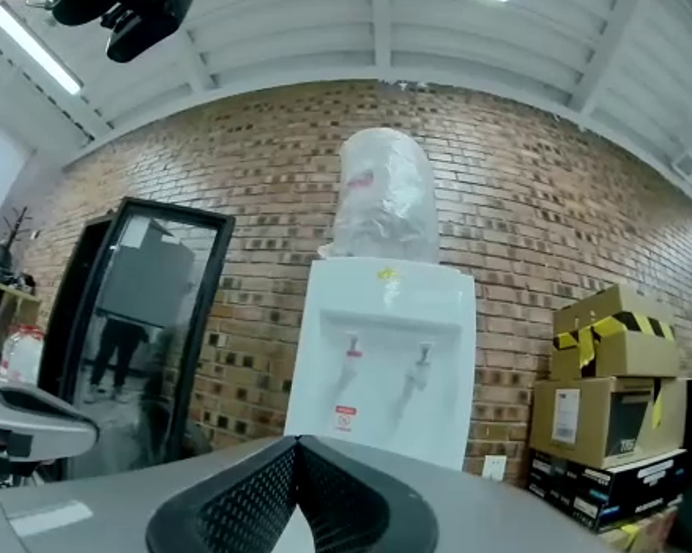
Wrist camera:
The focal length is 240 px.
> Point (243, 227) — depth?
Roughly 99 cm.
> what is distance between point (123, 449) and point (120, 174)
Roughly 199 cm.
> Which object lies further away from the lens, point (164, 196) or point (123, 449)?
Point (164, 196).
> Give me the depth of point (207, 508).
Roughly 3 cm.
